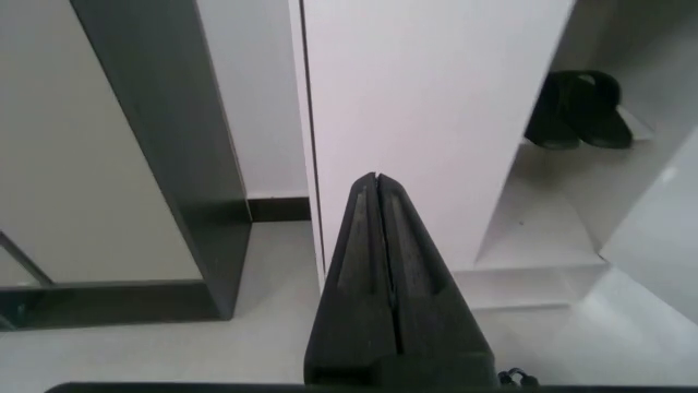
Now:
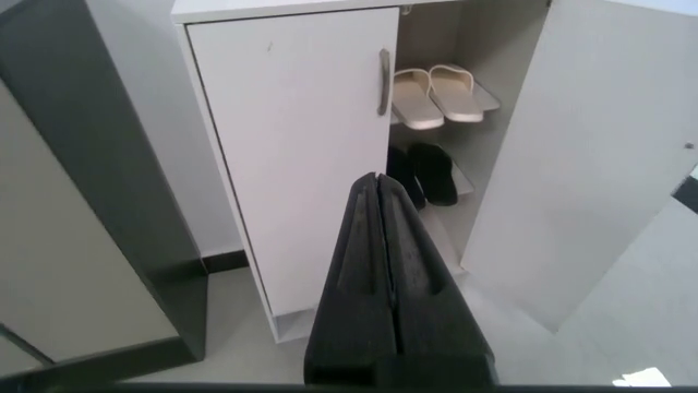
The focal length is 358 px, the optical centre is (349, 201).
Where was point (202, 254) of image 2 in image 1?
[248, 195]
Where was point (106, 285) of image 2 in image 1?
[113, 181]
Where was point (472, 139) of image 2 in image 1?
[674, 51]
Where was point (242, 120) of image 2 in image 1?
out of view
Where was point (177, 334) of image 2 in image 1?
[200, 277]
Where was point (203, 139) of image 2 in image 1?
[271, 26]
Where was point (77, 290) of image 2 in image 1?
[76, 182]
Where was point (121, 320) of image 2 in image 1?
[133, 241]
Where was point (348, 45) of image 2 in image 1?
out of view
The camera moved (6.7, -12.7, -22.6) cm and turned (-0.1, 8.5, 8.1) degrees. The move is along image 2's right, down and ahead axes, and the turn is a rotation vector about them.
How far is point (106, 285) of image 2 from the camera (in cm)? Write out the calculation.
Same point in image 1: (113, 181)
Lens distortion: small
Without the rotation = (113, 181) rotated by (0.1, -8.5, -8.1) degrees = (27, 219)
Disparity in x = 27 - 106 = -79 px
Pixels from centre = 27 - 349 = -322 px
Depth = (focal length · move right - pixels from centre · move ahead) / disparity = (358 · 6.7 - (-322) · (-22.6)) / (-79) = (2398.6 - 7277.2) / (-79) = -4878.6 / (-79) = 61.8 cm
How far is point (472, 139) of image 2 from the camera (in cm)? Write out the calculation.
Same point in image 1: (674, 51)
Lens distortion: small
Without the rotation = (674, 51) rotated by (0.1, -8.5, -8.1) degrees = (568, 30)
Disparity in y = 30 - 139 = -109 px
Pixels from centre = 30 - 201 = -171 px
Depth = (focal length · move down - pixels from centre · move ahead) / disparity = (358 · (-12.7) - (-171) · (-22.6)) / (-109) = (-4546.6 - 3864.6) / (-109) = -8411.2 / (-109) = 77.2 cm
